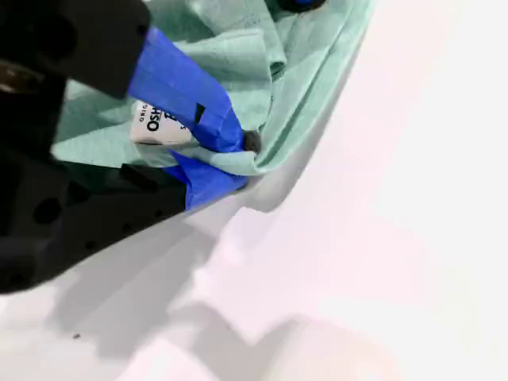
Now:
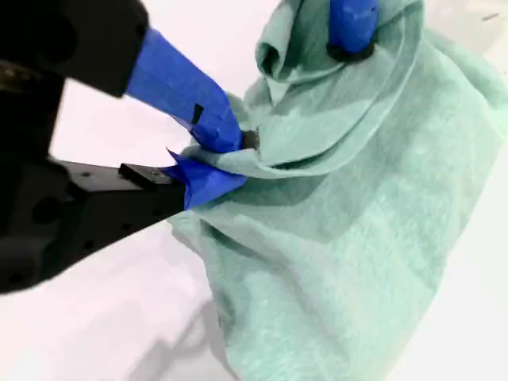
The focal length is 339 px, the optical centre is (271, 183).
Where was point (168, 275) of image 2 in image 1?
out of view
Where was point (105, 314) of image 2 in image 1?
out of view
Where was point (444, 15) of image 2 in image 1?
out of view
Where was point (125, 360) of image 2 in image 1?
out of view
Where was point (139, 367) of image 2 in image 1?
out of view
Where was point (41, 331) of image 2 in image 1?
out of view
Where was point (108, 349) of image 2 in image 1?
out of view
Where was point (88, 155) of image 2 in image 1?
out of view
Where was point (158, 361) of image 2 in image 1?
out of view
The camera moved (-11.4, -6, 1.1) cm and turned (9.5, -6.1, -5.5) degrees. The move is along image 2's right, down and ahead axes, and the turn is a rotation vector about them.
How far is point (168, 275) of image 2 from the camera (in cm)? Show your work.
In image 1: out of view, so can't triangulate
Estimated depth ~ 17.5 cm
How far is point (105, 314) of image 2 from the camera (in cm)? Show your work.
In image 1: out of view, so can't triangulate
Estimated depth ~ 18.0 cm
